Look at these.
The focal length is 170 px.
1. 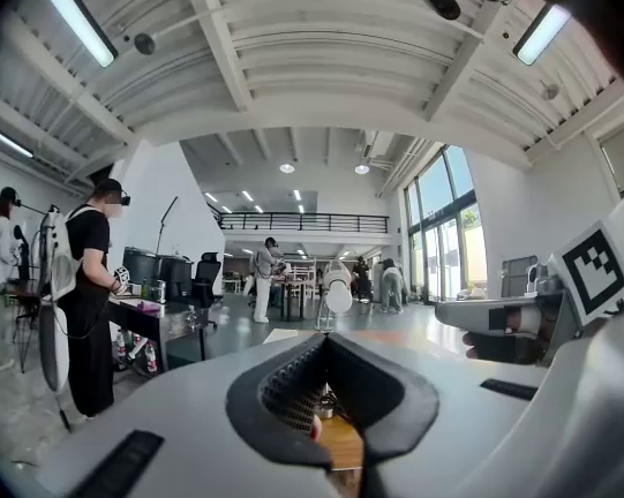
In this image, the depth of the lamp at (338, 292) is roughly 0.32 m.
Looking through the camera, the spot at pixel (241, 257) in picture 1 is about 7.24 m away.
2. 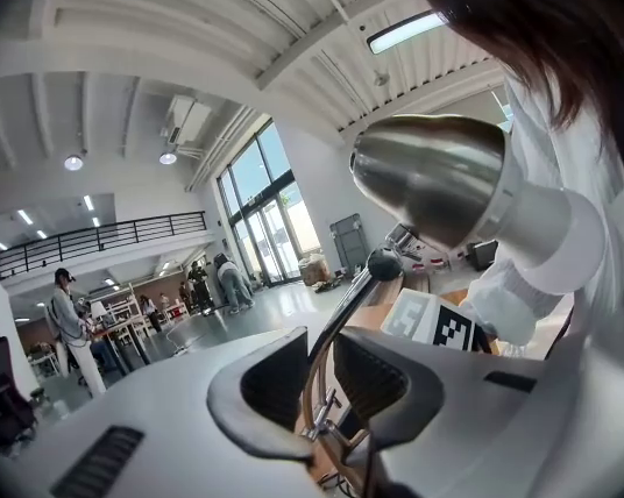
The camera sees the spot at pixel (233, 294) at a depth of 3.76 m.
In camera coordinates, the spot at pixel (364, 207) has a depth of 3.04 m.
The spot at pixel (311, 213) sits 3.66 m from the camera.
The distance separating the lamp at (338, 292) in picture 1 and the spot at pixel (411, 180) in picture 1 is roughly 7.02 m.
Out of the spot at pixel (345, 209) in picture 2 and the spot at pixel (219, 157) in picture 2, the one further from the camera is the spot at pixel (219, 157) in picture 2.
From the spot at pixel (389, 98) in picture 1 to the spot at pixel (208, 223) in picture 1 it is 4.54 m.
